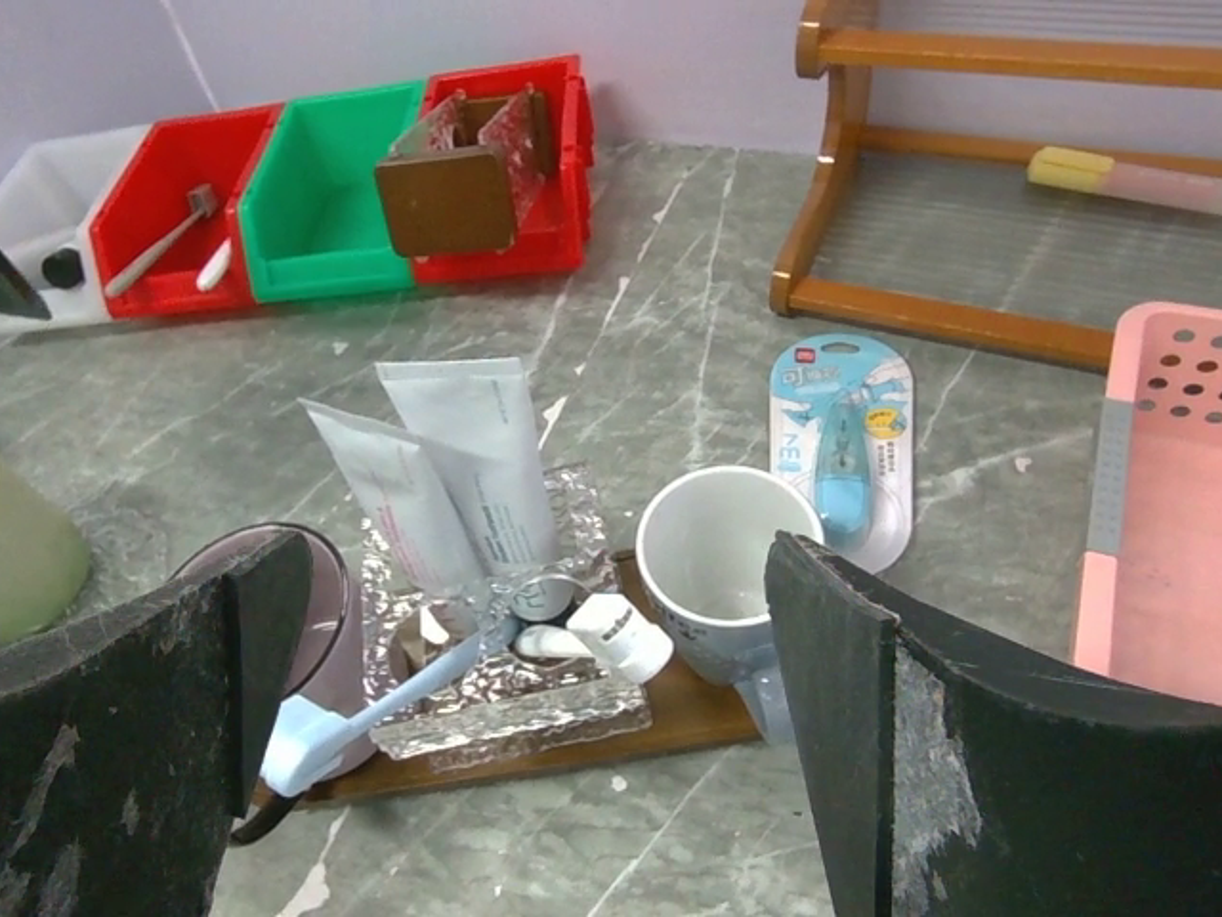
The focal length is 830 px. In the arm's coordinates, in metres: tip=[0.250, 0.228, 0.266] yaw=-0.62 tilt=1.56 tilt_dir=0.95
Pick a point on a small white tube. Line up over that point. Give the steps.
Small white tube: at (464, 405)
Spot straight below the gripper: (666, 884)
Error right in the picture ≈ -0.042 m
Error up in the picture ≈ 0.107 m
Picture right, in the arm's axes = (cos(yaw), sin(yaw)) = (cos(-0.62), sin(-0.62)) = (0.814, -0.581)
Picture up, in the arm's axes = (-sin(yaw), cos(yaw)) = (0.581, 0.814)
Move = error right · picture right + error up · picture up = -0.042 · (0.814, -0.581) + 0.107 · (0.581, 0.814) = (0.028, 0.111) m
Goal = tip + move = (0.250, 0.228) + (0.028, 0.111) = (0.278, 0.339) m
Length of the move = √(0.028² + 0.111²) = 0.114 m
Already lined up (within 0.02 m)? 0.114 ≥ 0.02, so no
